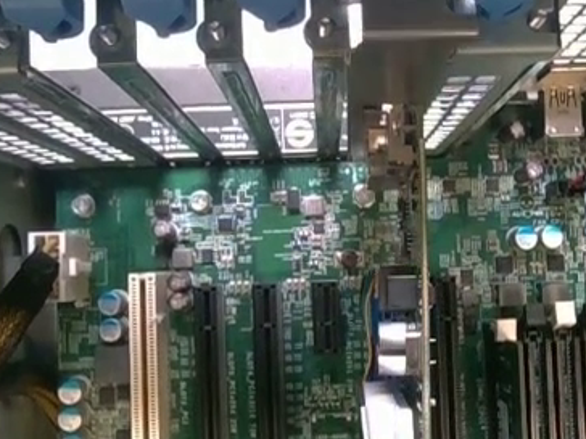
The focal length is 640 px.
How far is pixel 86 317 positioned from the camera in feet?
0.75

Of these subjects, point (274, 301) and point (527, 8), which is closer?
point (527, 8)

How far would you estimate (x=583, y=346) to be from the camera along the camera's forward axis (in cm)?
21.4

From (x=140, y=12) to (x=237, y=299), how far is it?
132mm

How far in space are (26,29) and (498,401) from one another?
0.18m

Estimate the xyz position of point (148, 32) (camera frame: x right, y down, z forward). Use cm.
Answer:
(-2.7, -3.5, 12.2)

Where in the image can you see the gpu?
[395, 322]

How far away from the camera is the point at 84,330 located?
0.753 ft

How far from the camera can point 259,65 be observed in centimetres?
12.7

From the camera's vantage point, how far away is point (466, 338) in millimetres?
222

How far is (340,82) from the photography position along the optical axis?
14.0 centimetres

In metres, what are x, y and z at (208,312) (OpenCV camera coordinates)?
(-0.029, 0.032, 0.219)

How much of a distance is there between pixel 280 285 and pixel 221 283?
0.070 ft

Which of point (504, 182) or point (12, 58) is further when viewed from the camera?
point (504, 182)

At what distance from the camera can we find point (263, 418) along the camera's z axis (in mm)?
218

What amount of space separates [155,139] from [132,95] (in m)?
0.05

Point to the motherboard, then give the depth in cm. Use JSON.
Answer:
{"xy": [274, 240], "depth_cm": 22.9}

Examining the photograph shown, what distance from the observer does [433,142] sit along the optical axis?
8.04 inches
